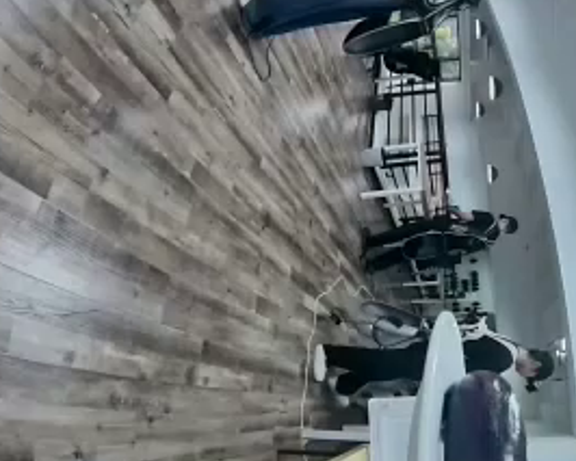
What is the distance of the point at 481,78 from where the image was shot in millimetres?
5016

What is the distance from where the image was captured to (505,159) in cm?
413.2

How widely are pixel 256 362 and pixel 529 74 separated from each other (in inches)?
207.50

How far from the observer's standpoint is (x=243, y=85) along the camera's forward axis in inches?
77.19

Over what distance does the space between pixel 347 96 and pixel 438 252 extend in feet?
6.766

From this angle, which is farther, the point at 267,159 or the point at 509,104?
the point at 509,104

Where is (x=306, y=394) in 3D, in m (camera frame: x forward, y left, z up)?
(2.080, -0.070, -1.100)

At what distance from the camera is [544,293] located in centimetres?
350.6

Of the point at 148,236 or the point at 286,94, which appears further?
the point at 286,94

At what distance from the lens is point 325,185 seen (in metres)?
2.945

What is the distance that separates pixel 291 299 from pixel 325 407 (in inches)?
35.55

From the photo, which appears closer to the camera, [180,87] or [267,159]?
[180,87]

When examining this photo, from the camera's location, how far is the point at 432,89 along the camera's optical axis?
4611mm

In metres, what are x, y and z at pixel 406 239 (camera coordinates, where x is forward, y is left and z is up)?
(3.558, -1.300, -0.066)

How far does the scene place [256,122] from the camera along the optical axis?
6.800 ft

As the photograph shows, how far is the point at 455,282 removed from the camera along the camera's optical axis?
179.56 inches

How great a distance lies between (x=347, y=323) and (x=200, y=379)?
6.213ft

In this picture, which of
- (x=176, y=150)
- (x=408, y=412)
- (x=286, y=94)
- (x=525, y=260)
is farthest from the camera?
(x=525, y=260)

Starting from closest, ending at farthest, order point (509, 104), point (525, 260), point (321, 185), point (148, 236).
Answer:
1. point (148, 236)
2. point (321, 185)
3. point (525, 260)
4. point (509, 104)

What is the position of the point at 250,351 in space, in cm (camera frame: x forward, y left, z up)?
(169.5, 22.1, -61.4)

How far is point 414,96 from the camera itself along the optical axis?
4636 millimetres

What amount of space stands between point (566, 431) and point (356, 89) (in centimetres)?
484.0

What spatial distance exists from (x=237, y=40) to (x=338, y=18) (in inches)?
22.50
